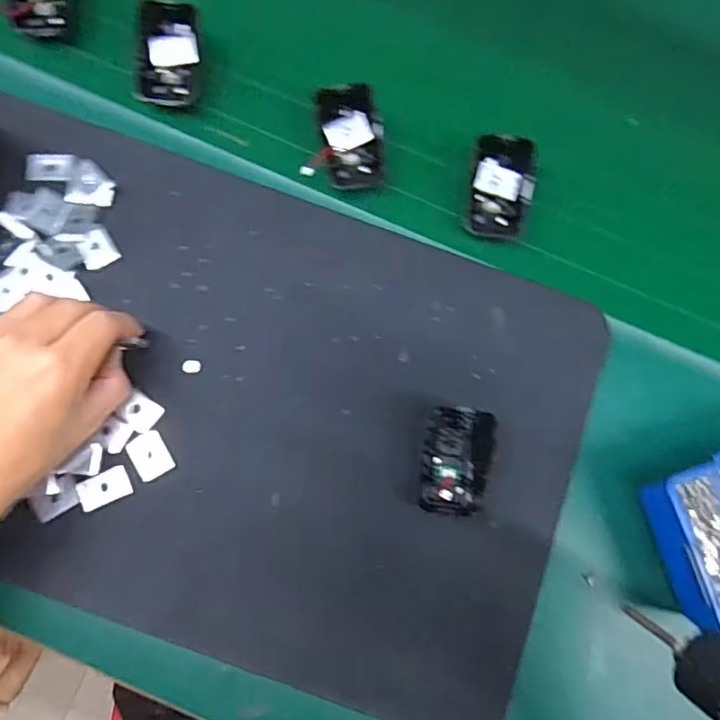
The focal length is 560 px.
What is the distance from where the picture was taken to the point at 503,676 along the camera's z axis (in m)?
0.35

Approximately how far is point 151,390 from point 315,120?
222 millimetres

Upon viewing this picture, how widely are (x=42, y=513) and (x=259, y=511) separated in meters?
0.13

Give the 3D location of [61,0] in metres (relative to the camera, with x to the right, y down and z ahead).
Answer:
(-0.225, -0.271, 0.419)

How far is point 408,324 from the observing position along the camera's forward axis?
1.270 ft

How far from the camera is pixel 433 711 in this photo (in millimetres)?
336

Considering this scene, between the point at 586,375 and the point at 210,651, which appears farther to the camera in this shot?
the point at 586,375

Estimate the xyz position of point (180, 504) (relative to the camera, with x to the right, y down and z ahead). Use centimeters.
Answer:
(-11.5, 9.2, 35.6)

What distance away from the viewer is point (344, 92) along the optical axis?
0.39m

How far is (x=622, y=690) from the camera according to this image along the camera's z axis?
36.1cm

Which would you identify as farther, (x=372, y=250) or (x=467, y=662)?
(x=372, y=250)

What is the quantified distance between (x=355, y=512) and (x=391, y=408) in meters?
0.07

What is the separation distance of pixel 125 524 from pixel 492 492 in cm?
23.8

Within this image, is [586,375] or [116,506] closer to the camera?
[116,506]

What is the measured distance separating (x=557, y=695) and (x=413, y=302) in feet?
0.93

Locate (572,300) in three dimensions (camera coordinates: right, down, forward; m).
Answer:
(0.153, -0.043, 0.400)

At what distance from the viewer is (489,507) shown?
0.37m

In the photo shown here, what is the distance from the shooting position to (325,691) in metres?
0.34

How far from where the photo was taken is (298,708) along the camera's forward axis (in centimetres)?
34.7

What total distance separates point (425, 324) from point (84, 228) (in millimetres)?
244

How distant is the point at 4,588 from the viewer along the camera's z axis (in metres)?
0.34
